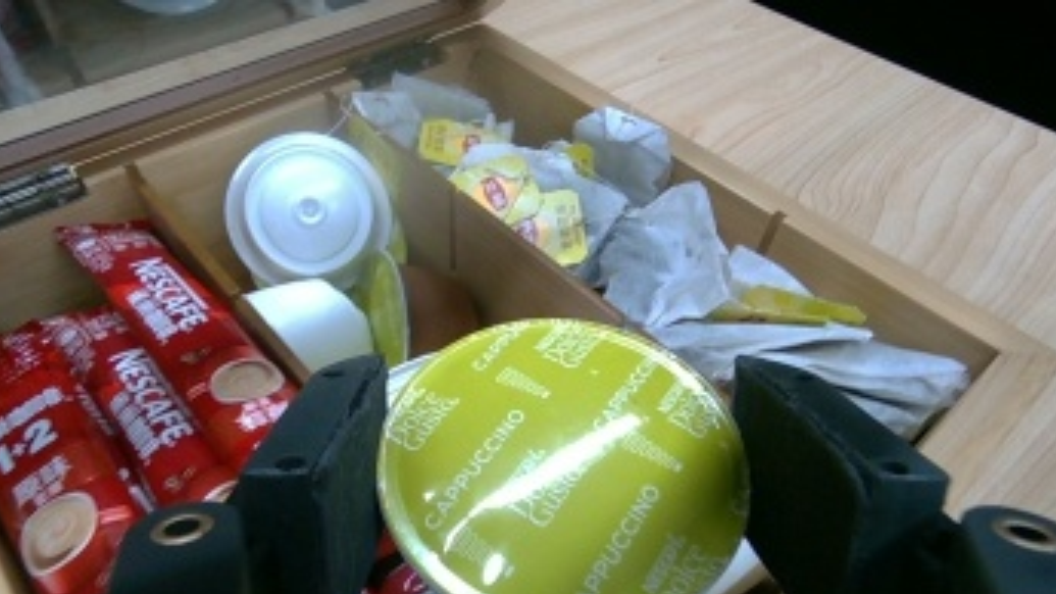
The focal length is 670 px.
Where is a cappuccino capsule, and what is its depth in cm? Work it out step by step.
Location: (567, 491)
Opposite edges: (381, 479), (745, 479)
Span in the image = 745 - 381 = 364 px
Actual span ≈ 4.6 cm
Depth = focal length × actual span / span in the image = 670 × 4.6 / 364 = 8.5 cm
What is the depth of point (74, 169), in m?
0.194
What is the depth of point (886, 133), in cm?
36.7
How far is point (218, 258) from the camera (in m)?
0.223
